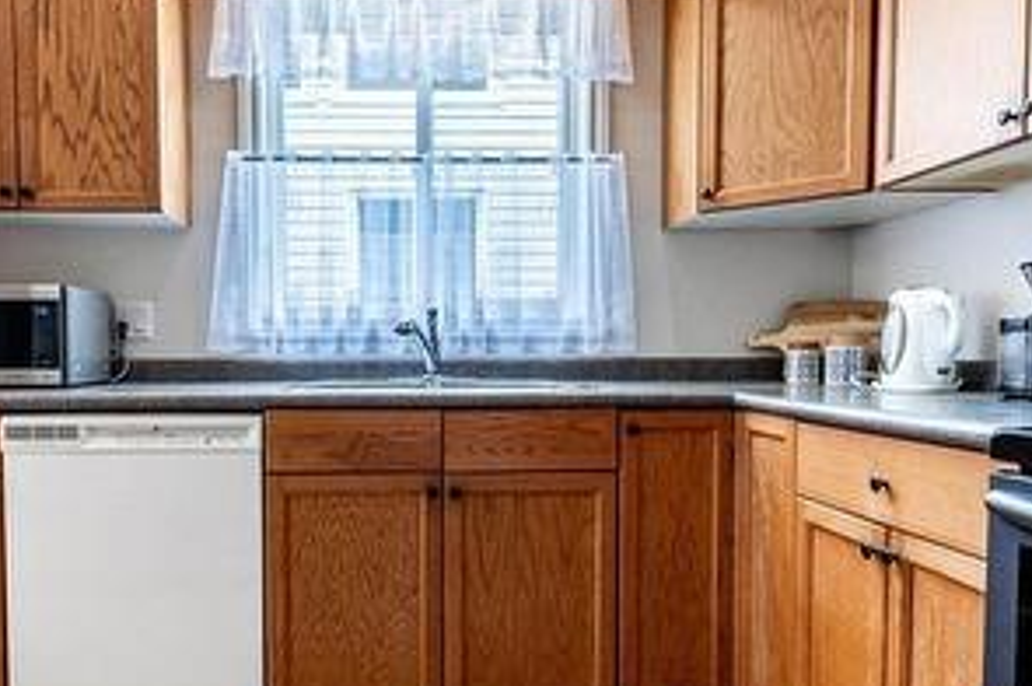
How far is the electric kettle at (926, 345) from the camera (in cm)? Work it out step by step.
Endpoints: (920, 286), (920, 392)
Real span ≈ 22.0 cm
Span in pixels = 392 - 286 = 106 px
Focal length ≈ 900 px
Distance = focal length * real span / span in pixels = 900 * 22.0 / 106 = 186.8 cm
